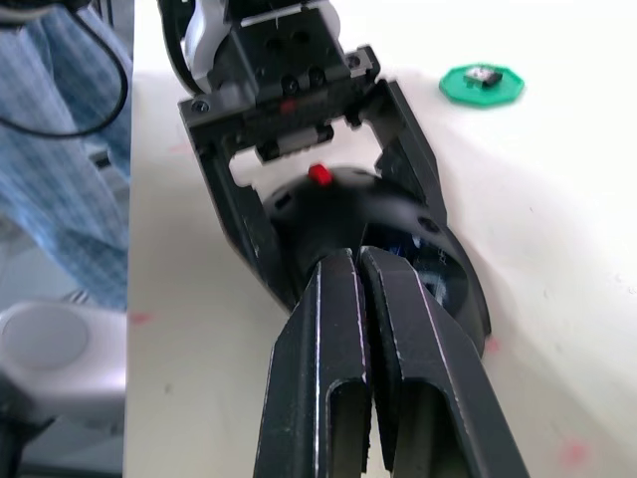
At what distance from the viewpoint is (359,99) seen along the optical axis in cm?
15.6

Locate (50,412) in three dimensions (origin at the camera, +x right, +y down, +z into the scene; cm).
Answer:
(-19.6, 12.9, 28.3)

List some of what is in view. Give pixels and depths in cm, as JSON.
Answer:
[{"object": "tiny dark receiver", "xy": [484, 75], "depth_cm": 22.3}]

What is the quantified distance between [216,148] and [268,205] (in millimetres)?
30

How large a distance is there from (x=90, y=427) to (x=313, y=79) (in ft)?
1.062

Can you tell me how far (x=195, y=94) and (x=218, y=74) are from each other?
0.030 metres

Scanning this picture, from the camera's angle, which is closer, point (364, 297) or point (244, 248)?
point (364, 297)

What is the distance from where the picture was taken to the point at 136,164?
0.217 metres

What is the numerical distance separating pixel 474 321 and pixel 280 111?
95 mm

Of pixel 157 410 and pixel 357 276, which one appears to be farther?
pixel 157 410

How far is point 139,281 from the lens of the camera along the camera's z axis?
16.1 cm

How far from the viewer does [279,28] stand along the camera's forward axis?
133mm

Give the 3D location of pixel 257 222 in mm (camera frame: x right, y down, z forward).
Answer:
(-21, -5, 132)

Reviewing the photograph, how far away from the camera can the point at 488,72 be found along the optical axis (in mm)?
226

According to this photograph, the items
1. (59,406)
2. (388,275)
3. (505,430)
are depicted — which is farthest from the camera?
(59,406)

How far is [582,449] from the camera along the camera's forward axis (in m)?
0.102

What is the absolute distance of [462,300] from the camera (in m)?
0.116

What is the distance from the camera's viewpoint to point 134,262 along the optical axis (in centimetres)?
16.8
